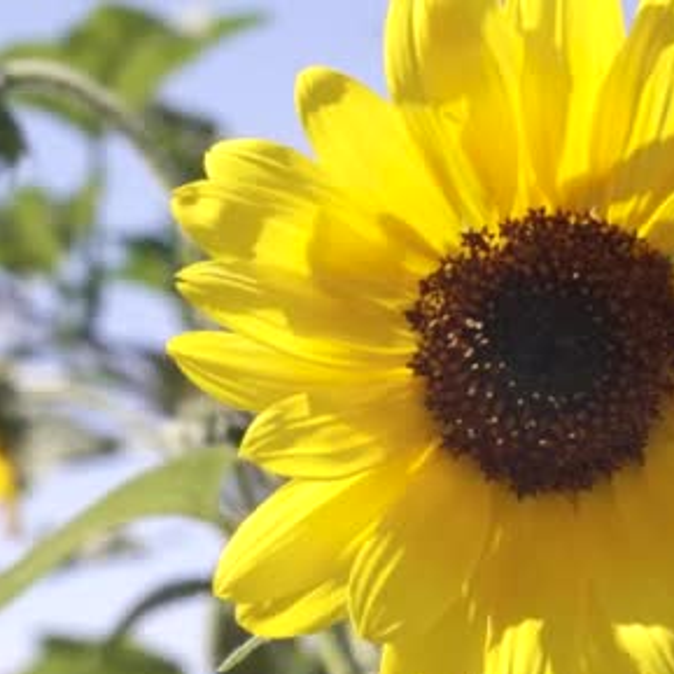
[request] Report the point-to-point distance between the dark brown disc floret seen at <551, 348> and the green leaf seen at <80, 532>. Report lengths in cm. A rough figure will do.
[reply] 9 cm
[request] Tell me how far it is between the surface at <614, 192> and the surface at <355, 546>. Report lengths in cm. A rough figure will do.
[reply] 8 cm
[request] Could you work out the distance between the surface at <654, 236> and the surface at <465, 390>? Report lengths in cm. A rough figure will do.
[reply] 5 cm
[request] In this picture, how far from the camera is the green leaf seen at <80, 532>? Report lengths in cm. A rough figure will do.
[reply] 52 cm
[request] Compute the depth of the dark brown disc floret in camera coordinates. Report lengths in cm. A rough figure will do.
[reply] 56 cm
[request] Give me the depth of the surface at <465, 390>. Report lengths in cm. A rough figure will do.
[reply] 55 cm
